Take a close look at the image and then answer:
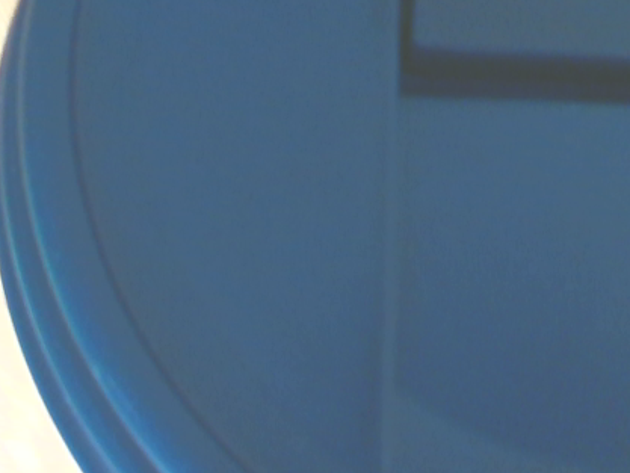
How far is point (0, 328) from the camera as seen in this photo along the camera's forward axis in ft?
1.26

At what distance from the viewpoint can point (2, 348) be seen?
39.1cm

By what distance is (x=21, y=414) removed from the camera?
16.44 inches

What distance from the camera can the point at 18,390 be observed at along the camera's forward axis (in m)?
0.41
